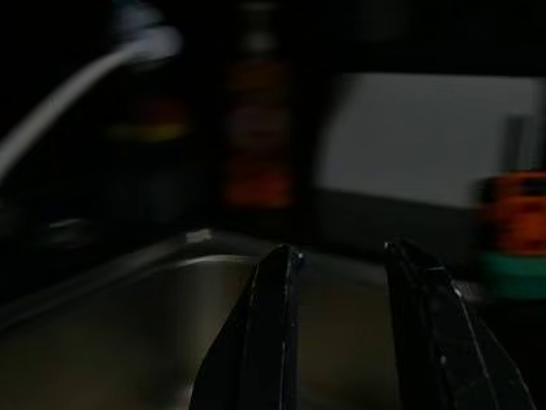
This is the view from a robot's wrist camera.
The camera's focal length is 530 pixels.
**Which is the more faraway one, the spot at <271, 327> or the spot at <332, 167>?**
spot at <332, 167>

**Depth estimate for the spot at <461, 327>, please. In millimeters, please. No need to be exact. Leave out the unit.**
77

**How far away from the viewer does the spot at <193, 239> sit in millimeters? No need to be exact. Leave out the unit.**
691

**I want to know how far the spot at <52, 227> is from the camera. In millimeters, please. No need to be exact. Leave out the unit.**
602

**how far is the spot at <284, 99> from the spot at <193, 239> in real life
In millimeters, please. No need to be exact. Leave out the unit.**
225

**Estimate the camera's range to the spot at <519, 255>. In millimeters, please. No need to be exact. Leave out the unit.**
527

